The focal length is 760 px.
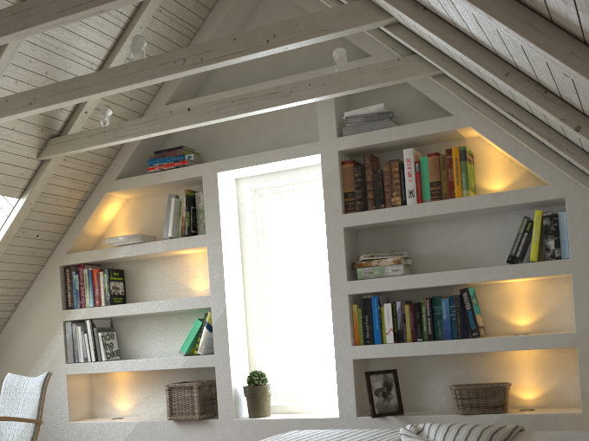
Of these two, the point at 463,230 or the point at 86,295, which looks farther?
the point at 86,295

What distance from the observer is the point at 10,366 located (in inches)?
183

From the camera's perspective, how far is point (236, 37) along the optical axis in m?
2.84

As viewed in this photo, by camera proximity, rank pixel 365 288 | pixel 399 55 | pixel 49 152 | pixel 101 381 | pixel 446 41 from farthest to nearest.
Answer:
1. pixel 101 381
2. pixel 49 152
3. pixel 365 288
4. pixel 399 55
5. pixel 446 41

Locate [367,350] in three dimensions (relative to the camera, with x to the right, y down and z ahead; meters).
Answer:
(0.36, 0.63, 3.68)

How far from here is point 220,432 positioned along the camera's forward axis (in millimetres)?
3971

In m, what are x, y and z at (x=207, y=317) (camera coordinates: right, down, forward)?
(-0.47, 0.53, 4.11)

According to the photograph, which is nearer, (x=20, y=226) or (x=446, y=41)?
(x=446, y=41)

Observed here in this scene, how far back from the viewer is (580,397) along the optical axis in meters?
3.25

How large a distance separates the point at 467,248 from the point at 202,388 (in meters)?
1.59

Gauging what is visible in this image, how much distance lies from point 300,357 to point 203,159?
4.12 ft

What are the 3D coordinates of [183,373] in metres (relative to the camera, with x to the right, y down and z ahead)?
(-0.64, 0.89, 4.34)

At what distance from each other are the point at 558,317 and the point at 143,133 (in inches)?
83.9

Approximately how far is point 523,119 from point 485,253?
4.51 feet

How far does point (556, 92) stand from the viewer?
5.80ft

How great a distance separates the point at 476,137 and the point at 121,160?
197cm

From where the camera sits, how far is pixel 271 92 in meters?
3.44

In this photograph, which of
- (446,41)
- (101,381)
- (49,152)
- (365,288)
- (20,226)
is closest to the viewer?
(446,41)

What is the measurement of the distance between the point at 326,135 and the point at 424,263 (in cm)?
80

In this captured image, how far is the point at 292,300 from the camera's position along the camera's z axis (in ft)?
14.0

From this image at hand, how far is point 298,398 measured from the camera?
13.5 feet

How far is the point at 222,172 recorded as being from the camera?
416cm
